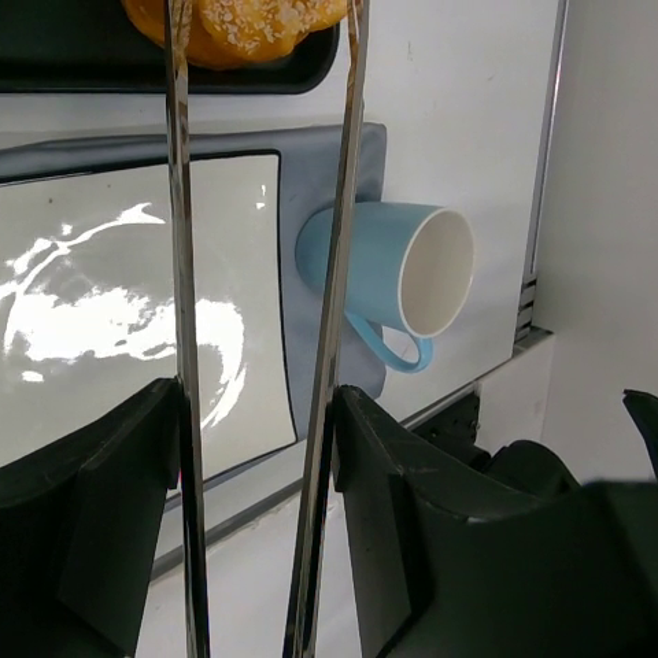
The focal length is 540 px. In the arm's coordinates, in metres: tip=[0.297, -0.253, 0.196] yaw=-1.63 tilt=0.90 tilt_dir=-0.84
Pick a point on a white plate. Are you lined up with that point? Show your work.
White plate: pixel (36, 284)
Spot straight below the gripper: (253, 394)
Error right in the picture ≈ -0.003 m
Error up in the picture ≈ 0.004 m
Picture right, in the arm's axes = (cos(yaw), sin(yaw)) = (cos(-1.63), sin(-1.63)) = (-0.059, -0.998)
Picture up, in the arm's axes = (-sin(yaw), cos(yaw)) = (0.998, -0.059)
Move = error right × picture right + error up × picture up = -0.003 × (-0.059, -0.998) + 0.004 × (0.998, -0.059) = (0.004, 0.003) m
Goal = tip + move = (0.297, -0.253) + (0.004, 0.003) = (0.301, -0.250) m
Length of the move = √(0.004² + 0.003²) = 0.005 m
Lined up (within 0.02 m)? 0.005 < 0.02, so yes
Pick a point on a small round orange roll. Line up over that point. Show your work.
Small round orange roll: pixel (200, 58)
Spot straight below the gripper: (253, 394)
Error right in the picture ≈ 0.090 m, after correcting for the viewing angle (in raw pixels, the point is left of the landing spot)
Error up in the picture ≈ 0.117 m
Picture right, in the arm's axes = (cos(yaw), sin(yaw)) = (cos(-1.63), sin(-1.63)) = (-0.059, -0.998)
Picture up, in the arm's axes = (-sin(yaw), cos(yaw)) = (0.998, -0.059)
Move = error right × picture right + error up × picture up = 0.090 × (-0.059, -0.998) + 0.117 × (0.998, -0.059) = (0.111, -0.097) m
Goal = tip + move = (0.297, -0.253) + (0.111, -0.097) = (0.408, -0.350) m
Length of the move = √(0.111² + (-0.097)²) = 0.147 m
Lined up before moving (within 0.02 m)? 0.147 ≥ 0.02, so no
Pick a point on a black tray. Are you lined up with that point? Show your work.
Black tray: pixel (33, 44)
Spot straight below the gripper: (253, 394)
Error right in the picture ≈ 0.010 m, after correcting for the viewing angle (in raw pixels, the point is left of the landing spot)
Error up in the picture ≈ 0.116 m
Picture right, in the arm's axes = (cos(yaw), sin(yaw)) = (cos(-1.63), sin(-1.63)) = (-0.059, -0.998)
Picture up, in the arm's axes = (-sin(yaw), cos(yaw)) = (0.998, -0.059)
Move = error right × picture right + error up × picture up = 0.010 × (-0.059, -0.998) + 0.116 × (0.998, -0.059) = (0.115, -0.017) m
Goal = tip + move = (0.297, -0.253) + (0.115, -0.017) = (0.412, -0.270) m
Length of the move = √(0.115² + (-0.017)²) = 0.116 m
Lined up (within 0.02 m)? 0.116 ≥ 0.02, so no
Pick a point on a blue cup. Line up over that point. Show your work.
Blue cup: pixel (414, 280)
Spot straight below the gripper: (253, 394)
Error right in the picture ≈ 0.240 m
Error up in the picture ≈ -0.015 m, after correcting for the viewing angle (in raw pixels, the point is above the landing spot)
Picture right, in the arm's axes = (cos(yaw), sin(yaw)) = (cos(-1.63), sin(-1.63)) = (-0.059, -0.998)
Picture up, in the arm's axes = (-sin(yaw), cos(yaw)) = (0.998, -0.059)
Move = error right × picture right + error up × picture up = 0.240 × (-0.059, -0.998) + (-0.015) × (0.998, -0.059) = (-0.029, -0.239) m
Goal = tip + move = (0.297, -0.253) + (-0.029, -0.239) = (0.268, -0.492) m
Length of the move = √((-0.029)² + (-0.239)²) = 0.241 m
Lined up before moving (within 0.02 m)? 0.241 ≥ 0.02, so no
